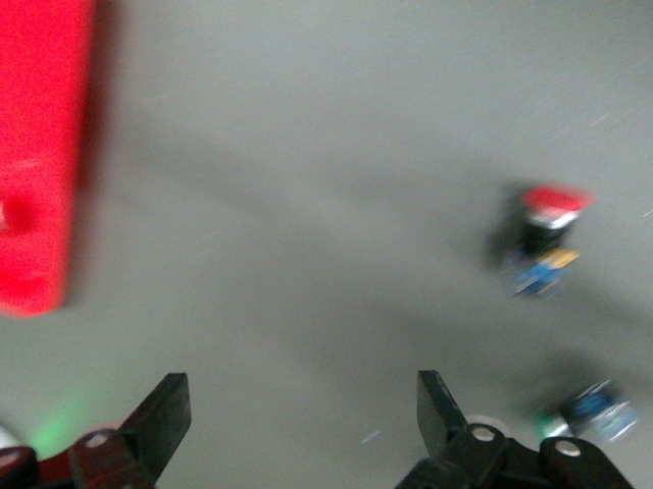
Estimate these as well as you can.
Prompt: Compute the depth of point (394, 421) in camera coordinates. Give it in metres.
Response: Around 0.425 metres.

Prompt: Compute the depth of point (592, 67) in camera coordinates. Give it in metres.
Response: Around 0.258 metres.

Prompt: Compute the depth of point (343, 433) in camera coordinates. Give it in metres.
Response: Around 0.444 metres.

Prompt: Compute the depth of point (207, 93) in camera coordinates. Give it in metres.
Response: Around 0.298 metres.

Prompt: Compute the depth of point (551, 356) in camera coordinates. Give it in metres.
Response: Around 0.361 metres.

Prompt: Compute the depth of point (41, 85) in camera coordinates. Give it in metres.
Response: Around 0.311 metres.

